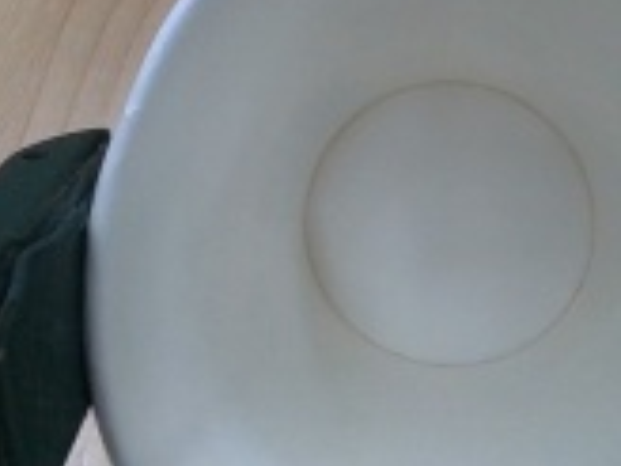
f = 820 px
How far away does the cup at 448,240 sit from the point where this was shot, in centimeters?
Depth: 10.9cm.
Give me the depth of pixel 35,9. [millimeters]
280mm.
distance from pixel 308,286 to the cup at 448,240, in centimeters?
Straight line: 2.0cm.
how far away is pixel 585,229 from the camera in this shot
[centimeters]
Depth: 10.4cm.
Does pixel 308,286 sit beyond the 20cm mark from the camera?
no
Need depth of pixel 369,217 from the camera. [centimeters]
11.0cm from the camera.
